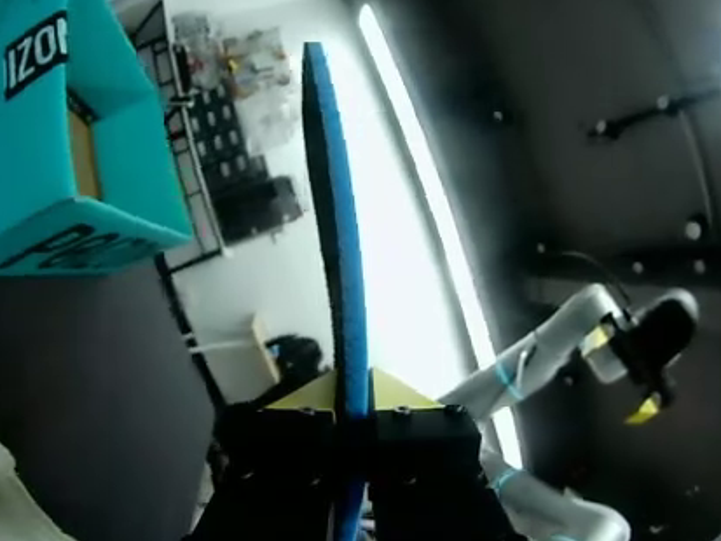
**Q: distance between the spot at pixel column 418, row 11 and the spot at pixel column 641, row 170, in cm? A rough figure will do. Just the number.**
250

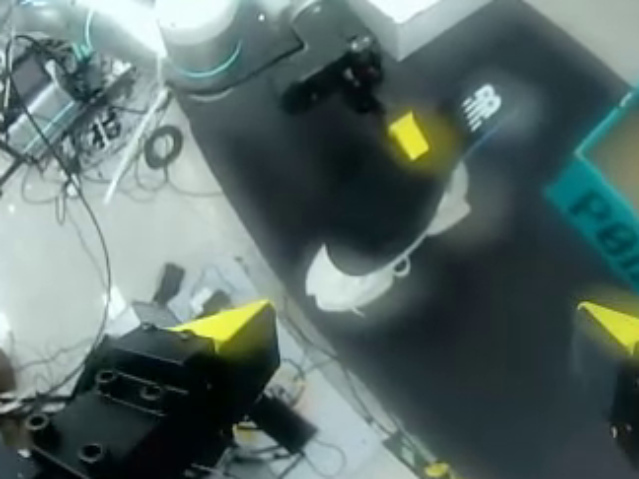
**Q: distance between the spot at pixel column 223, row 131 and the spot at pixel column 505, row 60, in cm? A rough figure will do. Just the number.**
54

